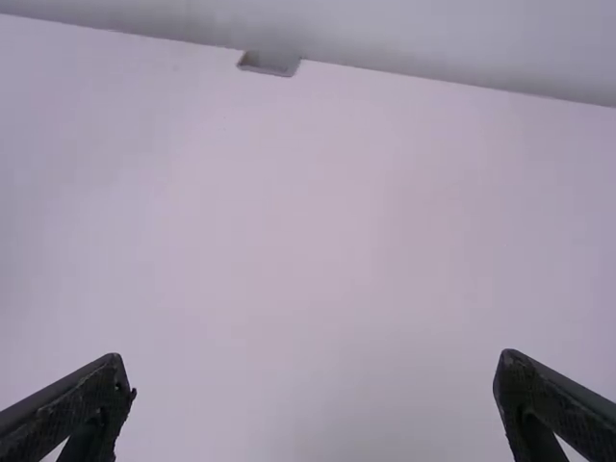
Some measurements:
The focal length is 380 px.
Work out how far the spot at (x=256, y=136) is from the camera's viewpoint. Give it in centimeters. 35.9 cm
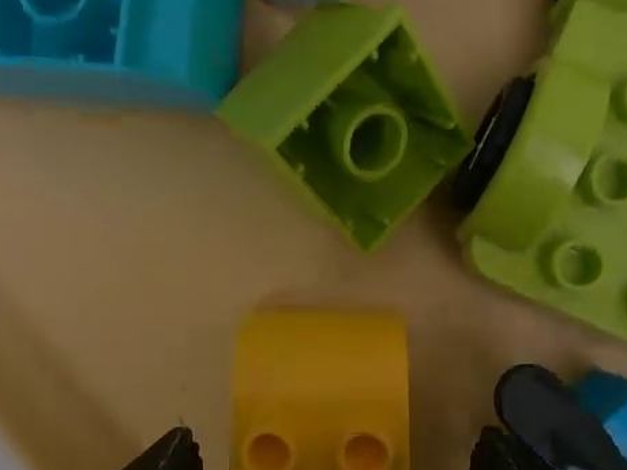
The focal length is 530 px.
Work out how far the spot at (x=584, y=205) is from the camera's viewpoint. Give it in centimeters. 9.2 cm
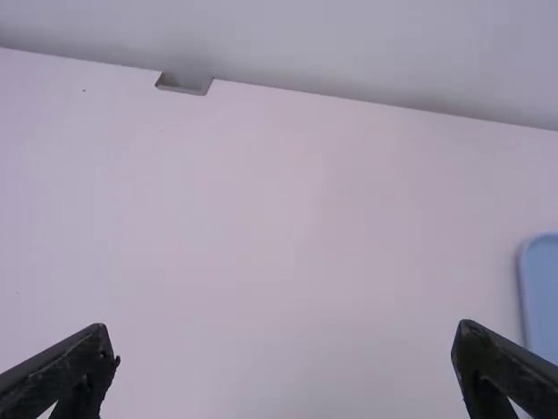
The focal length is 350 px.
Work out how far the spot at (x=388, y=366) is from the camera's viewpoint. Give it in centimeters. 25.4 cm
